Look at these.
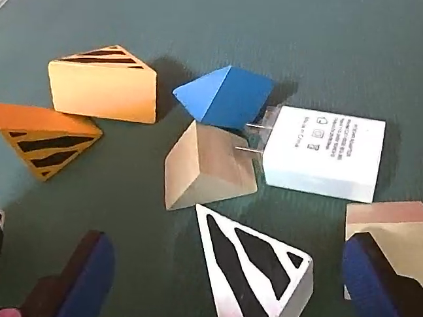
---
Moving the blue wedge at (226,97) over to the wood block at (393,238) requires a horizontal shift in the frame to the right.
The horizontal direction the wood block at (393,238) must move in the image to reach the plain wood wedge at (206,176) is left.
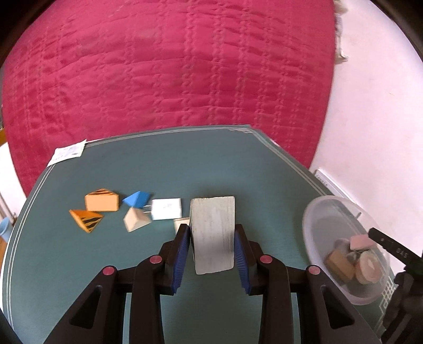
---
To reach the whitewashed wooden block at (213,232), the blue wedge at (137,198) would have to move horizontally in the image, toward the right.
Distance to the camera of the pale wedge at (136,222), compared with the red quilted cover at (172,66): closer.
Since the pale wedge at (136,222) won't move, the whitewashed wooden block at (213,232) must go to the left in the image to meet it.
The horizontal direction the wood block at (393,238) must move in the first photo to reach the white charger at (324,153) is left.
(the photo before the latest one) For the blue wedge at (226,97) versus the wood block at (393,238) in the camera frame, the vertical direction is up.
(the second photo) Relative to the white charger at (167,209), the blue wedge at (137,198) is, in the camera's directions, 1.9 inches to the left, 0.6 inches up and 0.1 inches back.
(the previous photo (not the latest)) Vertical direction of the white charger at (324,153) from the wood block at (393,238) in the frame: up
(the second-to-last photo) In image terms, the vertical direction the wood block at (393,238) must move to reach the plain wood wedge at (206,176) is up.
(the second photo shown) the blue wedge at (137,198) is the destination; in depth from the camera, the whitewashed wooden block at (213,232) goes farther
